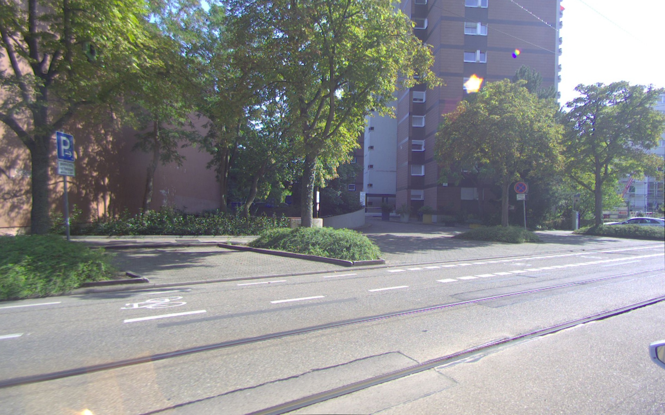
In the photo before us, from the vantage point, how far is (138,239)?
12485 millimetres

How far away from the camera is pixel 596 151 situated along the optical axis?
23625mm

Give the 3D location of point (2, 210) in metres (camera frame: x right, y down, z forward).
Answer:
(-11.76, 0.00, 12.05)

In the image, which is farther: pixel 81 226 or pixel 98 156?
pixel 98 156

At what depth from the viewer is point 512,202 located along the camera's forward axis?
29.6 metres

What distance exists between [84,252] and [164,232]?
8.27 m

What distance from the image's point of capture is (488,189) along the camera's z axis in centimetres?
3571

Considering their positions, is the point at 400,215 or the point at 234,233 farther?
the point at 400,215

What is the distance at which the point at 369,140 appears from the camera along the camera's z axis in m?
51.5

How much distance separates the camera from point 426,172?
123 ft

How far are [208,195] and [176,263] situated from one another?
97.2 ft

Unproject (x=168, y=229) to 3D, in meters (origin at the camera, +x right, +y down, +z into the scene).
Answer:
(-7.39, 0.82, 15.09)

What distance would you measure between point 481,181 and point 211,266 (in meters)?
29.2

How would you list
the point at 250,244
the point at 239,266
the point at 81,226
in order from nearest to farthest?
the point at 239,266 → the point at 250,244 → the point at 81,226

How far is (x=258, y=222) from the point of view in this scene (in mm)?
17005

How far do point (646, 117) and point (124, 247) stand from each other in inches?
1194

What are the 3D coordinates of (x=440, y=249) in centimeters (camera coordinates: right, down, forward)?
(403, 144, 1305)

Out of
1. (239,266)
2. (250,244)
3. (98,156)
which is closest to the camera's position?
(239,266)

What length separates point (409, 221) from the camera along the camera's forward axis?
32.3 m

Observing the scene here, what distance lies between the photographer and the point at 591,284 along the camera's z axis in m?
7.02

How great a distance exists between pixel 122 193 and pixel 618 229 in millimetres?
32310

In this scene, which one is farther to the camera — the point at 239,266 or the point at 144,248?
the point at 144,248

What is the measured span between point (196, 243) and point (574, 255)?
45.3ft
